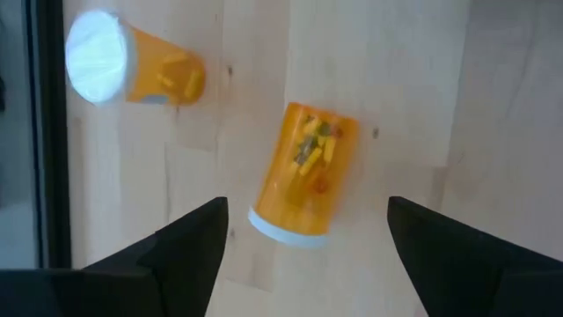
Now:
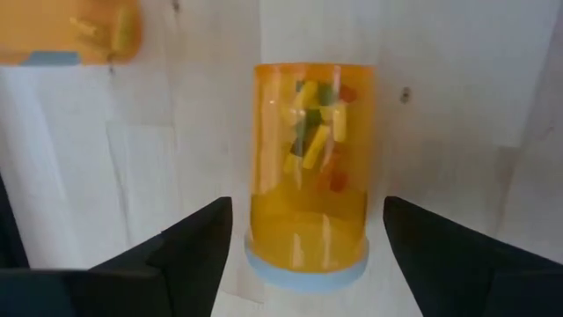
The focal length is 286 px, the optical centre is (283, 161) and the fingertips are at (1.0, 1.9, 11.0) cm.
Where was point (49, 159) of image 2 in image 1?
[113, 171]
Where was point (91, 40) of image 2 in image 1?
[169, 89]
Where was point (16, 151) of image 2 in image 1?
[87, 165]
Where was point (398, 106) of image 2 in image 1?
[371, 140]
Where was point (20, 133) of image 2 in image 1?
[95, 151]
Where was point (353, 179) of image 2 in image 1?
[332, 186]
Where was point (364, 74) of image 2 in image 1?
[350, 123]
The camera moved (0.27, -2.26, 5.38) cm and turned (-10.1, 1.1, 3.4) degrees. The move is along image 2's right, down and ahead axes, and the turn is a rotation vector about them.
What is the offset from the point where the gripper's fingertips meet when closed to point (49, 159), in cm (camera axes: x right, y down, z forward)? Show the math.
Same point in image 1: (113, 171)
Lens distortion: small
Corrected for the turn = (113, 171) rotated by (10.1, -1.1, -3.4) degrees = (104, 131)
Shift in x = 104 - 49 = 55 px
Pixels from centre = 104 - 283 = -179 px
Depth = (focal length * move right - pixels from centre * move ahead) / shift = (286 * 0.27 - (-179) * 5.38) / 55 = (77.22 - (-963.02)) / 55 = 1040.24 / 55 = 18.9 cm
Right of the camera: about -15.7 cm
Down from the camera: about -0.1 cm
From the fingertips = (right, down, depth) - fingertips = (-15.7, -0.1, 18.9) - (1.0, 1.9, 11.0) = (-16.7, -2.0, 7.9) cm
Between the fingers? no
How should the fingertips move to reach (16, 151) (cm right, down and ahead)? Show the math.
Same point in image 1: (87, 165)
Lens distortion: small
Corrected for the turn = (87, 165) rotated by (10.1, -1.1, -3.4) degrees = (76, 126)
Shift in x = 76 - 16 = 60 px
Pixels from centre = 76 - 283 = -207 px
Depth = (focal length * move right - pixels from centre * move ahead) / shift = (286 * 0.27 - (-207) * 5.38) / 60 = (77.22 - (-1113.66)) / 60 = 1190.88 / 60 = 19.8 cm
Right of the camera: about -18.8 cm
Down from the camera: about -0.6 cm
From the fingertips = (right, down, depth) - fingertips = (-18.8, -0.6, 19.8) - (1.0, 1.9, 11.0) = (-19.8, -2.5, 8.8) cm
Between the fingers? no
